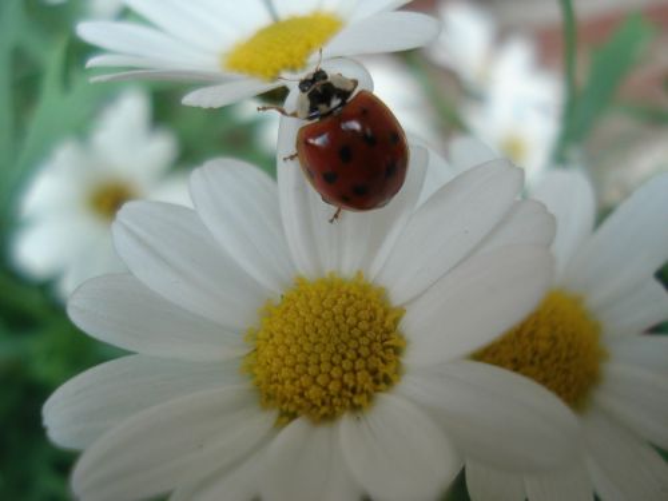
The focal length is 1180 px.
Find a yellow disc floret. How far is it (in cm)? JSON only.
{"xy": [325, 349], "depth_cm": 6.7}
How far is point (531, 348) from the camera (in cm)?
7.0
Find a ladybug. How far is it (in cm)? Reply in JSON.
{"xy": [349, 143], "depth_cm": 6.7}
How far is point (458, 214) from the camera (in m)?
0.063
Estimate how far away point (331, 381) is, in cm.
6.6
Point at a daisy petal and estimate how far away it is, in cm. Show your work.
Pixel: (115, 398)
Endpoints: (44, 420), (235, 366)
Apparent span = √((235 − 44)² + (420 − 366)²) = 198 px
Physical span ≈ 1.1 cm
Depth = focal length × physical span / apparent span = 1180 × 1.1 / 198 = 6.6 cm
